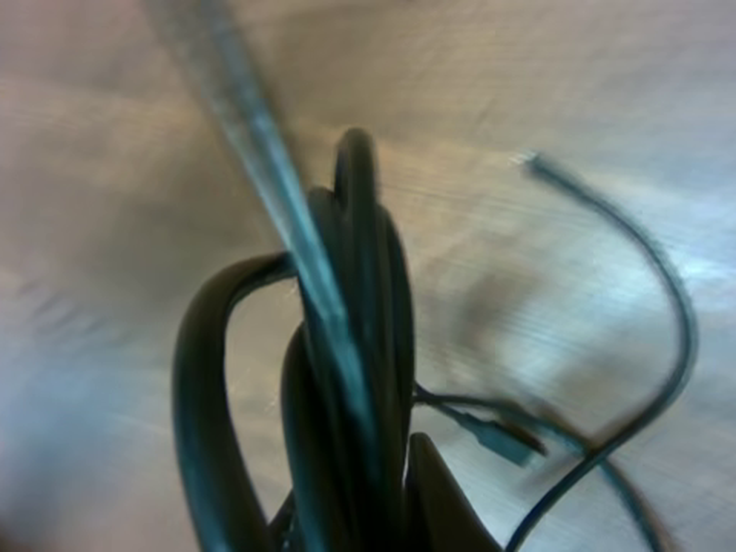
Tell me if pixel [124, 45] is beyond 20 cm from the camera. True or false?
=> true
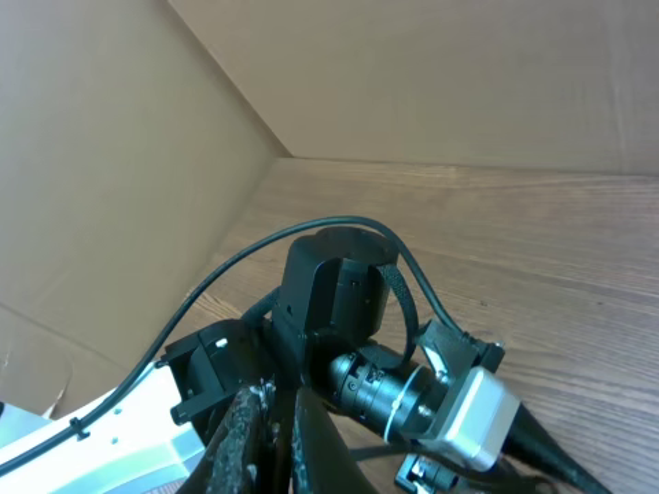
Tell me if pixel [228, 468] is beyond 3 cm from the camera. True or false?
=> true
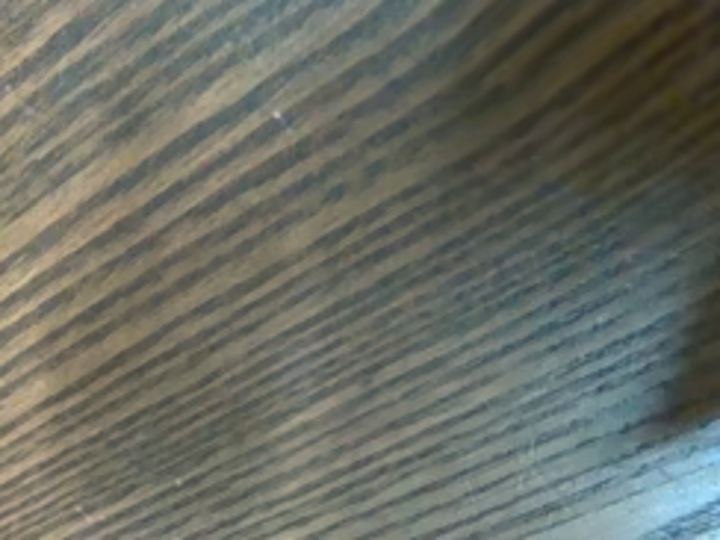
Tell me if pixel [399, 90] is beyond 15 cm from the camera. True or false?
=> false
